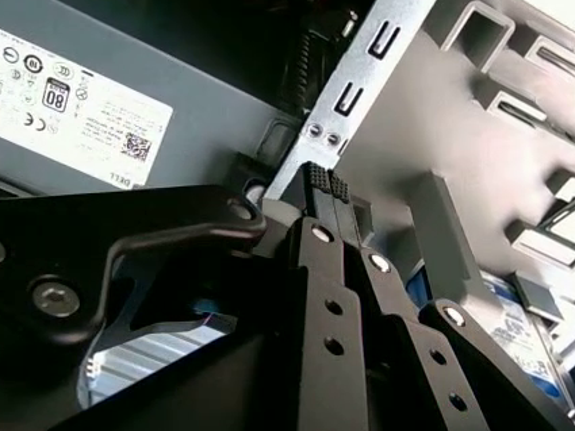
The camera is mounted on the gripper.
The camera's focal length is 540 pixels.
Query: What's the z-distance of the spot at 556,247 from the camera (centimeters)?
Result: 39.4 centimeters.
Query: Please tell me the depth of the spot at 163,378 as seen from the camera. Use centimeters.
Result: 7.4 centimeters.
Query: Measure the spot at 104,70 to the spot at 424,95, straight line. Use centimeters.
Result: 22.1 centimeters.
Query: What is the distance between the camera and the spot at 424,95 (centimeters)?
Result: 35.1 centimeters.
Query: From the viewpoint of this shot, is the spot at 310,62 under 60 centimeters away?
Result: Yep.
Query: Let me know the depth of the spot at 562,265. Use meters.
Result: 0.401 meters.
